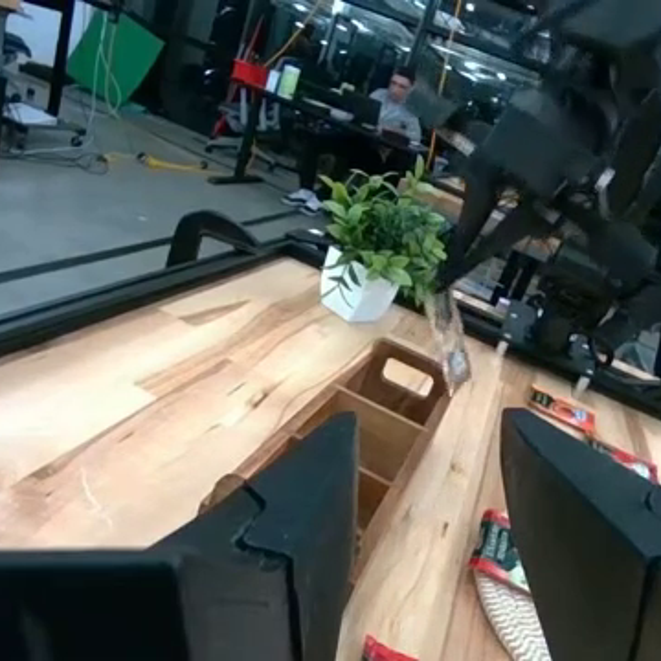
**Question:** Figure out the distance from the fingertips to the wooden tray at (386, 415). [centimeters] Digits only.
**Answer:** 29.3

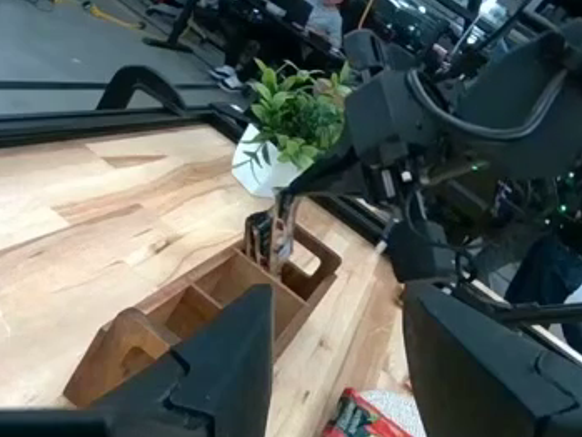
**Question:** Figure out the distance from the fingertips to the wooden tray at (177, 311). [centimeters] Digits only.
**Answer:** 24.7

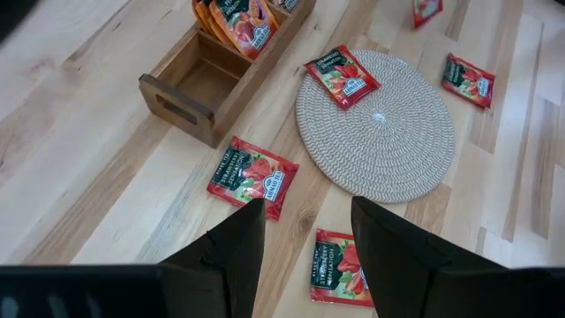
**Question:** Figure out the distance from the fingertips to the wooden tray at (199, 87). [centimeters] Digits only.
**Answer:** 24.2

